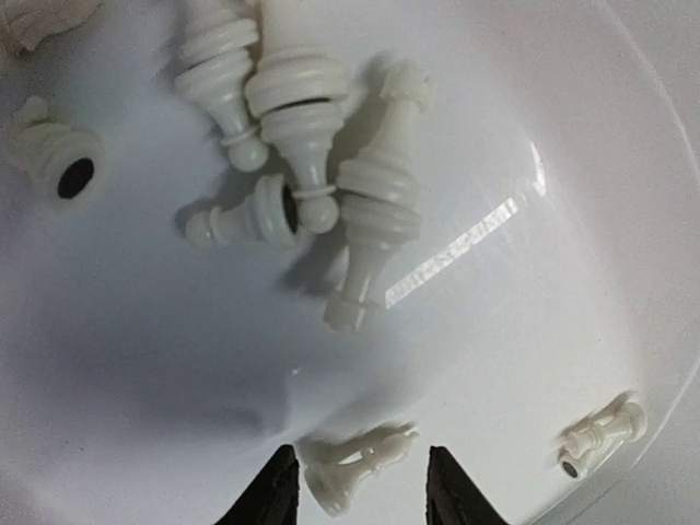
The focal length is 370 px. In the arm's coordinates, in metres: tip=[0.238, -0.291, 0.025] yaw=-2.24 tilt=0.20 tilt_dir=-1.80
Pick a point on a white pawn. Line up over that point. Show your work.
White pawn: pixel (298, 90)
Spot straight below the gripper: (355, 429)
Offset right in the image ≈ -0.013 m
Offset up in the image ≈ 0.092 m
Image right, in the arm's axes = (cos(yaw), sin(yaw)) = (cos(-2.24), sin(-2.24)) = (-0.620, -0.784)
Image up, in the arm's axes = (-sin(yaw), cos(yaw)) = (0.784, -0.620)
Move = offset right × image right + offset up × image up = -0.013 × (-0.620, -0.784) + 0.092 × (0.784, -0.620) = (0.080, -0.047) m
Target = tip + move = (0.238, -0.291) + (0.080, -0.047) = (0.318, -0.338) m
Distance to move = √(0.080² + (-0.047)²) = 0.093 m
Already lined up (within 0.02 m)? 0.093 ≥ 0.02, so no
